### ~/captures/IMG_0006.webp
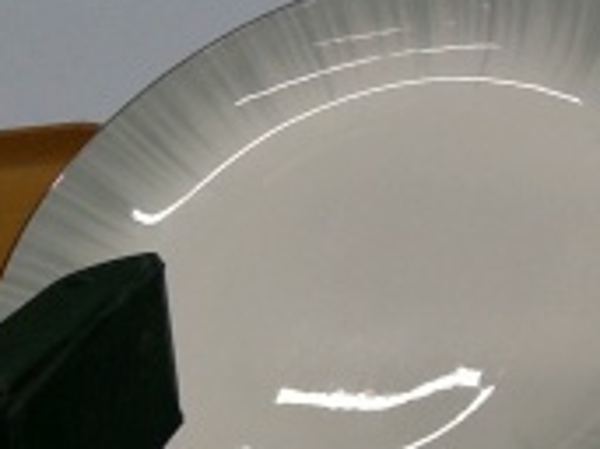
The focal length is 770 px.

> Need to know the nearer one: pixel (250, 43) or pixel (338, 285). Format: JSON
{"value": "pixel (338, 285)"}
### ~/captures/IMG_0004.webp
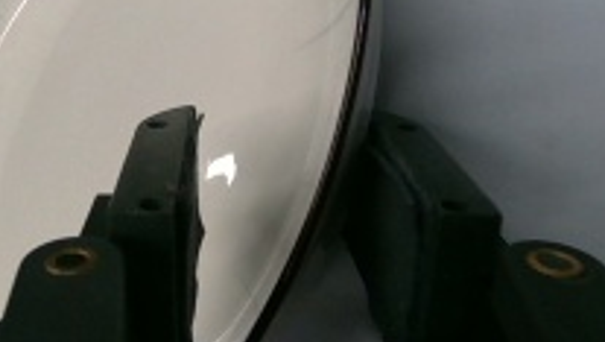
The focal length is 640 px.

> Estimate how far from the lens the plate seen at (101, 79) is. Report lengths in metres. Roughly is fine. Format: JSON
{"value_m": 0.17}
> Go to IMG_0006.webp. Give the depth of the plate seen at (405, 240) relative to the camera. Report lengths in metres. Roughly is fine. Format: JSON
{"value_m": 0.20}
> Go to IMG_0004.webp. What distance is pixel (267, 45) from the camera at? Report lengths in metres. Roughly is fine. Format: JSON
{"value_m": 0.12}
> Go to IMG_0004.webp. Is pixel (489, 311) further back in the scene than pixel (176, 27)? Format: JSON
{"value": false}
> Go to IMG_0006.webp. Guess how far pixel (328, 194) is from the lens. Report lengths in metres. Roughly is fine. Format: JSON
{"value_m": 0.22}
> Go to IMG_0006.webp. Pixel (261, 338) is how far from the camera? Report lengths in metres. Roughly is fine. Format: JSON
{"value_m": 0.20}
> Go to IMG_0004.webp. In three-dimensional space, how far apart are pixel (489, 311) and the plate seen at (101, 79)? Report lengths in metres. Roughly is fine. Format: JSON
{"value_m": 0.13}
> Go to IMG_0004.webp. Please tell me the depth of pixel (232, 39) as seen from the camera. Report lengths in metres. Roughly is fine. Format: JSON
{"value_m": 0.13}
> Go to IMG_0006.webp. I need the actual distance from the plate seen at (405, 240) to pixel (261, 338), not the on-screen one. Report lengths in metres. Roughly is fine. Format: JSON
{"value_m": 0.04}
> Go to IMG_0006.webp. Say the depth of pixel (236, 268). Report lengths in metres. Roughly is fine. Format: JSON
{"value_m": 0.22}
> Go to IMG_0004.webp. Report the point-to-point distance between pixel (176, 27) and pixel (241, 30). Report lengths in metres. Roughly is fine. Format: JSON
{"value_m": 0.03}
